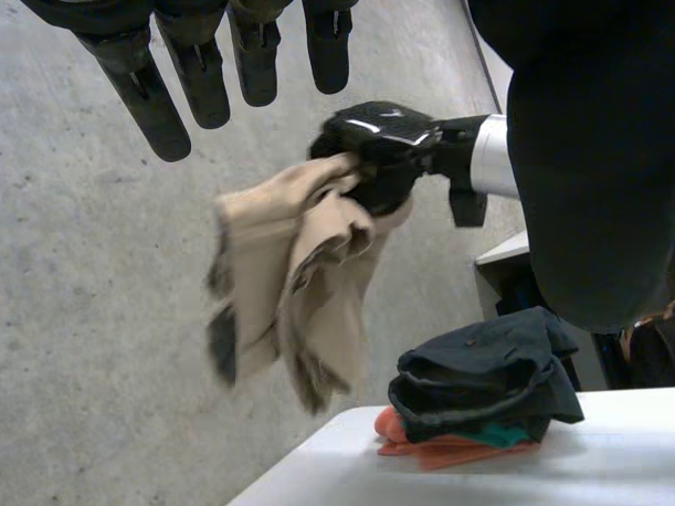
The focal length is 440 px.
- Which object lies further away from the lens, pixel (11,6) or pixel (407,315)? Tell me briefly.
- Of pixel (11,6) and pixel (407,315), the more distant from the viewpoint is pixel (407,315).
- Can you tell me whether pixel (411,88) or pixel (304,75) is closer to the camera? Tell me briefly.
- Of the two, pixel (411,88) and pixel (304,75), the one nearest the camera is pixel (304,75).
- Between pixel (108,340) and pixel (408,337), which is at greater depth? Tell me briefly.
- Out of pixel (108,340) and pixel (408,337), the one further from the camera is pixel (408,337).
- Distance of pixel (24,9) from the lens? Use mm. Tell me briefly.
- The camera is separated from pixel (24,9) by 675 mm.
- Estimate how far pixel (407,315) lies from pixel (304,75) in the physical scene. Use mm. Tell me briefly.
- Pixel (304,75) and pixel (407,315) are 733 mm apart.
